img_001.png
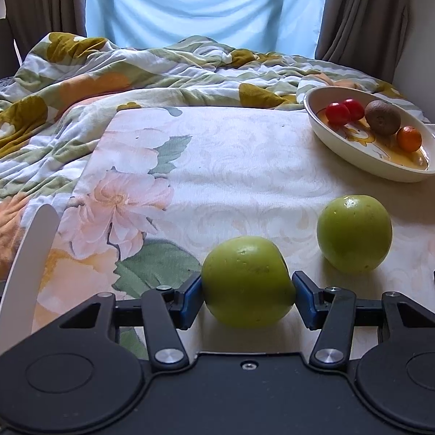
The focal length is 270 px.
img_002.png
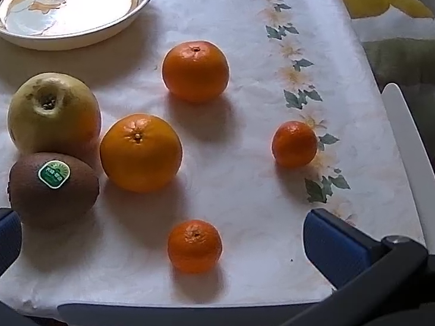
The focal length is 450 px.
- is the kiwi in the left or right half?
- Left.
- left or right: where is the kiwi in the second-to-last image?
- Right.
